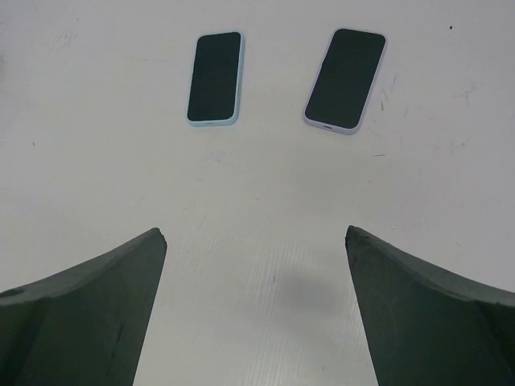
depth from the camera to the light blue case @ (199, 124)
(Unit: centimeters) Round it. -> The light blue case @ (199, 124) has a depth from the camera of 45 cm.
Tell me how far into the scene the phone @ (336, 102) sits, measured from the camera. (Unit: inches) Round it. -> In camera coordinates, the phone @ (336, 102) has a depth of 16 in.
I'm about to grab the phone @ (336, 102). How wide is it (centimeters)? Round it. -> The breadth of the phone @ (336, 102) is about 7 cm.
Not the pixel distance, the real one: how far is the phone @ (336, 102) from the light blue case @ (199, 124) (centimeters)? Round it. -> Straight-line distance, the phone @ (336, 102) to the light blue case @ (199, 124): 19 cm.
